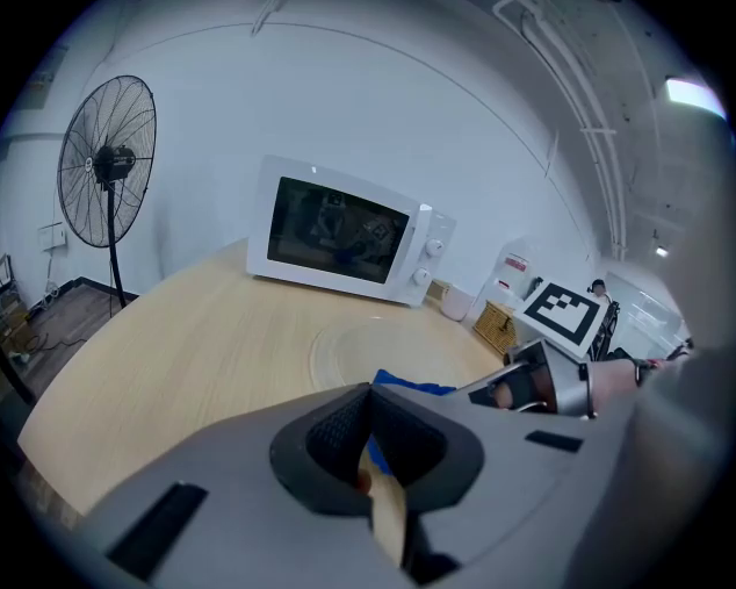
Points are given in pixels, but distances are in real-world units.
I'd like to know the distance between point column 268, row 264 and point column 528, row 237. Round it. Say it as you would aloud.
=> One hundred eighty-nine centimetres
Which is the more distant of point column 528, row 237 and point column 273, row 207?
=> Point column 528, row 237
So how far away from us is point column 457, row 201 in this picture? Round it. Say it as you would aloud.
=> One hundred five centimetres
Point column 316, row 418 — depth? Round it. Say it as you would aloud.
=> Seven centimetres
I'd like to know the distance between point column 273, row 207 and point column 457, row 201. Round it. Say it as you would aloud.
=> One hundred twenty centimetres
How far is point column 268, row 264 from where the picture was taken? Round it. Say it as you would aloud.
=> Thirty-four centimetres
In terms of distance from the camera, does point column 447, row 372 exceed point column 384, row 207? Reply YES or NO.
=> NO
